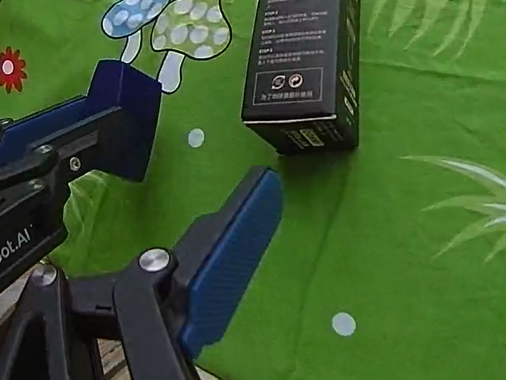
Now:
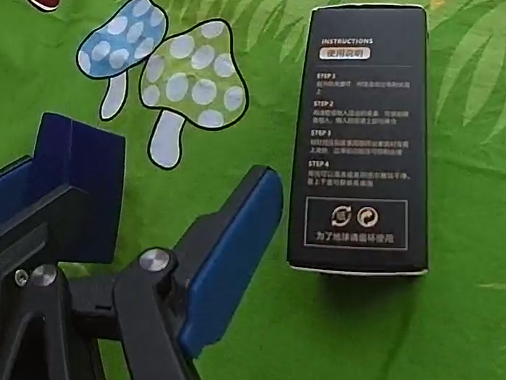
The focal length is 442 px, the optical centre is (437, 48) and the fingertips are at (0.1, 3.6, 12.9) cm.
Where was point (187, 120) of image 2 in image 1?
[186, 56]
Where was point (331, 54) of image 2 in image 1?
out of view
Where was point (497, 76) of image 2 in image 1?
[416, 0]
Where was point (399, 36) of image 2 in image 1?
out of view
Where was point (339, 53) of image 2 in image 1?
out of view
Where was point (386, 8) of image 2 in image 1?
out of view
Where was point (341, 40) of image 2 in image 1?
out of view
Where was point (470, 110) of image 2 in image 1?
[394, 26]
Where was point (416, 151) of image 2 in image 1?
[332, 37]
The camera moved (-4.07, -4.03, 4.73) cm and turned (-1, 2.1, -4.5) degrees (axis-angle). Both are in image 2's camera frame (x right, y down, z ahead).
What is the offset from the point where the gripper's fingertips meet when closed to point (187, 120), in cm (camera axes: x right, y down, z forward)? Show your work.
Same point in image 1: (186, 56)
Lens distortion: too large to triangulate
Estimated depth ≈ 15.9 cm
Right of the camera ≈ -10.3 cm
Down from the camera ≈ 3.0 cm
Offset = (right, down, depth) − fingertips = (-10.3, 3.0, 15.9) − (0.1, 3.6, 12.9) = (-10.4, -0.6, 3.0) cm
Between the fingers? no
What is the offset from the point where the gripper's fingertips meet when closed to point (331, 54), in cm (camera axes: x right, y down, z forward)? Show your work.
Same point in image 1: out of view, so can't triangulate
Estimated depth ≈ 13.4 cm
Right of the camera = (x − centre x) × depth / focal length = (331 − 437) × 13.4 / 442 = -3.2 cm
Down from the camera = (y − centre y) × depth / focal length = (54 − 48) × 13.4 / 442 = 0.2 cm
Offset = (right, down, depth) − fingertips = (-3.2, 0.2, 13.4) − (0.1, 3.6, 12.9) = (-3.3, -3.4, 0.5) cm
Between the fingers? no
